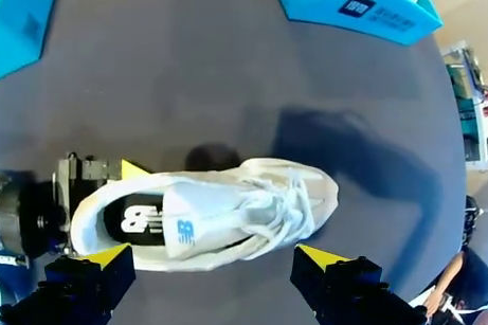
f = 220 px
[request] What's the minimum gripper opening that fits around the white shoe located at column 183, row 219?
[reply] 81 mm.
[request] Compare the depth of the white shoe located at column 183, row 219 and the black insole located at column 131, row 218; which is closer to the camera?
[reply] The white shoe.
